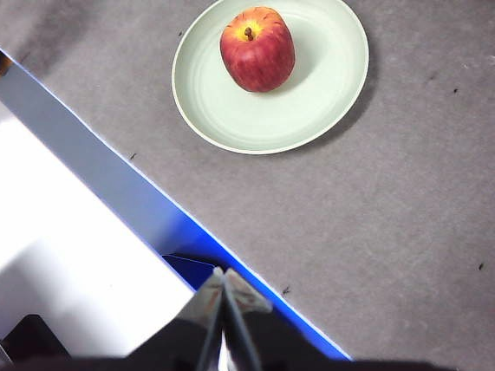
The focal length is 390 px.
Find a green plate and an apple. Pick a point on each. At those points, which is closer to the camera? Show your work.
Green plate: at (304, 113), depth ≈ 39.7 cm
Apple: at (257, 48), depth ≈ 35.8 cm
Comparison: 35.8 < 39.7
Closer to the camera: apple
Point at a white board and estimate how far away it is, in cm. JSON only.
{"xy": [44, 234], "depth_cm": 42.8}
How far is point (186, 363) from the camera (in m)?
0.071
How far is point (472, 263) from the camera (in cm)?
33.0
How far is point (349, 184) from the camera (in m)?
0.373
